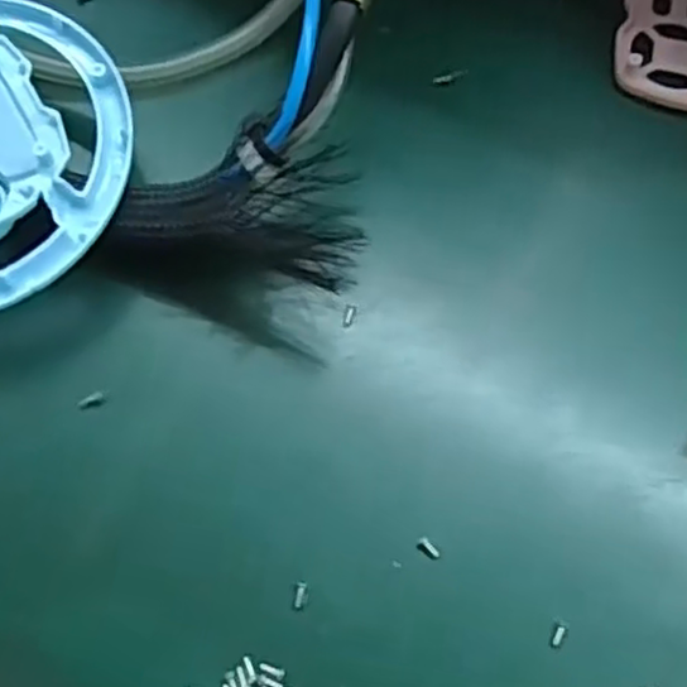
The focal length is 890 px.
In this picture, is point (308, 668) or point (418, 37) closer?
point (308, 668)

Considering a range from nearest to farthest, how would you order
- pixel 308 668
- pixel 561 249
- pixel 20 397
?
pixel 308 668 < pixel 20 397 < pixel 561 249

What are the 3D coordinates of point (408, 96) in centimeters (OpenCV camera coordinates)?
(2.2, -8.2, 29.5)

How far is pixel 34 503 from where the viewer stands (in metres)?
0.24

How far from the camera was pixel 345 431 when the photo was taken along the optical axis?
25.7cm

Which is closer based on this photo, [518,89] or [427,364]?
[427,364]

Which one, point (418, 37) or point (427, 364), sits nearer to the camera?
point (427, 364)

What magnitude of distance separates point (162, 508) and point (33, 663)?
50 mm

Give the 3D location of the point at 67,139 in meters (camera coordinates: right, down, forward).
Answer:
(-0.080, -0.059, 0.256)

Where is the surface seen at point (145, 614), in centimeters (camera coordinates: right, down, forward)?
(-5.1, 7.0, 23.2)

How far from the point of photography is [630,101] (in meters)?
0.31

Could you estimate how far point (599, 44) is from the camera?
31.5 cm

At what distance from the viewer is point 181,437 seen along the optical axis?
25.1 cm

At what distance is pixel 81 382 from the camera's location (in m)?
0.26

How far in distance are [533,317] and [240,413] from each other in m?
0.09

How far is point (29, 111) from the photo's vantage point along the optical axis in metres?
0.26

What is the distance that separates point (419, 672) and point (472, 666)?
0.046 feet

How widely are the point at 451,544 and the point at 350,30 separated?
14.4 centimetres

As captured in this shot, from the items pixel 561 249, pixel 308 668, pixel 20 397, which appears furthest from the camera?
pixel 561 249

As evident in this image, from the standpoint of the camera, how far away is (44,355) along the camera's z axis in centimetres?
25.9

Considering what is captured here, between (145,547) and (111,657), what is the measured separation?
0.093 ft

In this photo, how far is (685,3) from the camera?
1.059 ft

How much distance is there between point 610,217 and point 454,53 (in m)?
0.08
